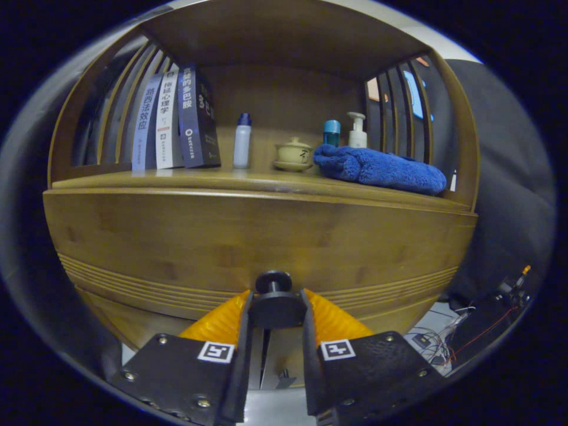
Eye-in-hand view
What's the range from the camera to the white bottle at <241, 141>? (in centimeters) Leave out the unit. 35.2
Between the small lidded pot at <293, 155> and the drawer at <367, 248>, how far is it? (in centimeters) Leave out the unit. 27.5
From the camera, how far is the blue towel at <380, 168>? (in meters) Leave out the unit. 0.200
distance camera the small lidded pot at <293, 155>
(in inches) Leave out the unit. 14.4
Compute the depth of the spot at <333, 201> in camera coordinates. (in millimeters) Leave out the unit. 135
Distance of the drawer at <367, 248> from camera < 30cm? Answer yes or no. yes
